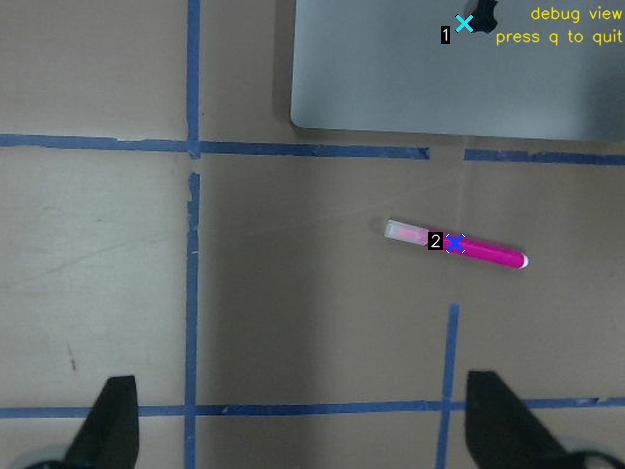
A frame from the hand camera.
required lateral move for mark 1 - right
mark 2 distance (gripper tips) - 34.7 cm
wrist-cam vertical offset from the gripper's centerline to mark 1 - up 16.6 cm
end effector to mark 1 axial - 30.3 cm
